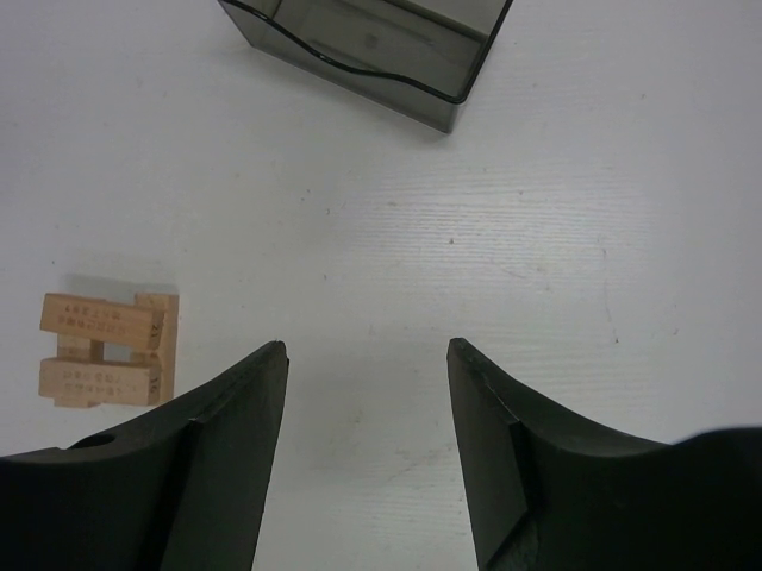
Query: If a pan meant to centre the wood block located at 99,320 went the wrong way, which edge of the view would the wood block located at 99,320 drift toward, right or left?
Result: left
Query: If the wood block located at 99,320 were dragged vertically to the bottom of the photo, would the bottom-right quarter contain it?
Result: no
